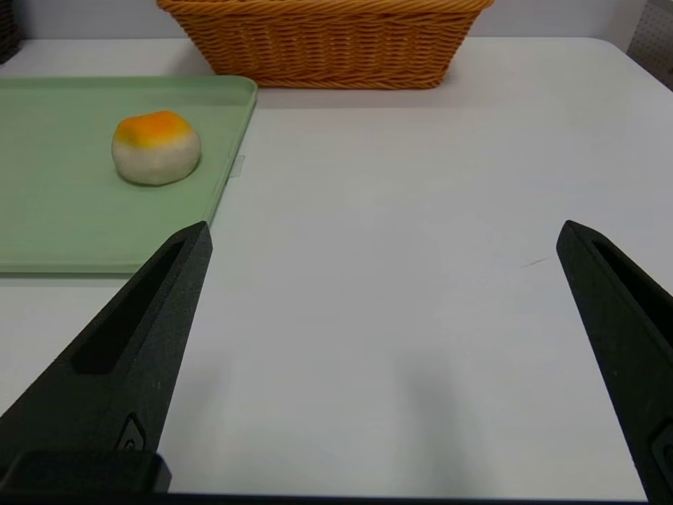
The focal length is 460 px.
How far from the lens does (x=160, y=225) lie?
0.297 metres

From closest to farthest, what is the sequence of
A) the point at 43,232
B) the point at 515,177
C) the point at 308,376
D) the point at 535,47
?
the point at 308,376 < the point at 43,232 < the point at 515,177 < the point at 535,47

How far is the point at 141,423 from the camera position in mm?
78

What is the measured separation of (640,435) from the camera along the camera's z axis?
0.081 metres

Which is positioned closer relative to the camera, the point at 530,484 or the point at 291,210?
the point at 530,484

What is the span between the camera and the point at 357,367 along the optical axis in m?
0.218

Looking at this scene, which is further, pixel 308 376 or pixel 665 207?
pixel 665 207

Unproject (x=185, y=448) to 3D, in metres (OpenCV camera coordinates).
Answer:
(-0.063, 0.082, 0.191)

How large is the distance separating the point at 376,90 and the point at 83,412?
17.26 inches

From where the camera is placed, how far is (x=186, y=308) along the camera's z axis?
4.11 inches

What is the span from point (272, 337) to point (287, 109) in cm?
26.2

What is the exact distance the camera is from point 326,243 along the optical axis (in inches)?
11.26

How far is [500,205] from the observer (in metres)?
0.312

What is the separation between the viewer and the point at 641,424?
3.16 inches

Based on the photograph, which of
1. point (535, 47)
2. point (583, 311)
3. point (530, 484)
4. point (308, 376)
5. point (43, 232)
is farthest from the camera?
point (535, 47)

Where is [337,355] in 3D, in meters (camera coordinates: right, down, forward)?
(0.001, 0.051, 0.224)

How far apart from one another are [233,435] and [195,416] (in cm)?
2.0

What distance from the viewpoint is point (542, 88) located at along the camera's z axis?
0.456 metres

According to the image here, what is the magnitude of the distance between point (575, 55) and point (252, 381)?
0.532 meters

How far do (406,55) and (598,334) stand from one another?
1.246 feet

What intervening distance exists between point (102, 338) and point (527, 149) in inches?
14.23

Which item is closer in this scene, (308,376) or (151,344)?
(151,344)

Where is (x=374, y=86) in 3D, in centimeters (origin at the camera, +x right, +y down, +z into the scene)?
(3.7, -16.5, 45.4)
